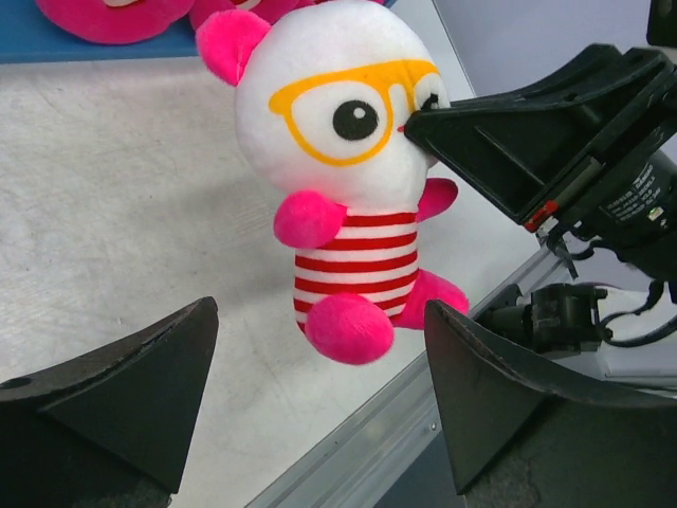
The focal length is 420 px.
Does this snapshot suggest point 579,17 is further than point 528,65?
No

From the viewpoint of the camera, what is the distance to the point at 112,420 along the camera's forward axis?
0.080 meters

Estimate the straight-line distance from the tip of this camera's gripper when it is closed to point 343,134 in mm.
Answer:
86

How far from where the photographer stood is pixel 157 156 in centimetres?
36.5

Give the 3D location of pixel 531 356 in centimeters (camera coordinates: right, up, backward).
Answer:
(4.4, -2.2, -9.3)

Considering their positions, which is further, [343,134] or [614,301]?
[614,301]

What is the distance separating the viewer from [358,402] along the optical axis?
1.411 ft

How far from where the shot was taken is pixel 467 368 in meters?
0.102

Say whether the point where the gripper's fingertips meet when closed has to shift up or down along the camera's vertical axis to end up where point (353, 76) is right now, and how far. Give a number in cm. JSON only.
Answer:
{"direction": "up", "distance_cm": 9.9}

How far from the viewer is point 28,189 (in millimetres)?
302

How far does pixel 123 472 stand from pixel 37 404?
3.3cm

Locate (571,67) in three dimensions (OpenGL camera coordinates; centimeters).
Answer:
(13.0, 10.5, -22.6)

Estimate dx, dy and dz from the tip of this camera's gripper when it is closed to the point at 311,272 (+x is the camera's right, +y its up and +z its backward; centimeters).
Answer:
(-0.8, 1.0, -7.3)

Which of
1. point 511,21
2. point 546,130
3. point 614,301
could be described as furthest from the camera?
point 511,21

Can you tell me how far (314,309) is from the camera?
220 mm

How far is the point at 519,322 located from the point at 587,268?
1.109 feet

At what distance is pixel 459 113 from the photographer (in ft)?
0.690

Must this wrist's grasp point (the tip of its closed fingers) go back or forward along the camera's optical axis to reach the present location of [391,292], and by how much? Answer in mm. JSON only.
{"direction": "forward", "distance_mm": 81}

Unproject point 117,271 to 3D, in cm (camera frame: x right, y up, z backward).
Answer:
(-17.2, -1.0, -32.6)

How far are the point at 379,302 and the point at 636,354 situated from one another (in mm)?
723

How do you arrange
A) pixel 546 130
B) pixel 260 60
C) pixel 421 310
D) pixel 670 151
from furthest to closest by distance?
pixel 670 151, pixel 421 310, pixel 546 130, pixel 260 60

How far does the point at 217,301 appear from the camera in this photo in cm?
36.8

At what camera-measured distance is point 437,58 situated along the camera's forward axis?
676 mm

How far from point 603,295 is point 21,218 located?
1.801 ft

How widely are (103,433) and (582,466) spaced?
0.080 m

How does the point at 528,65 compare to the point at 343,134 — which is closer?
the point at 343,134

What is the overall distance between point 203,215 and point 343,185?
21.5cm
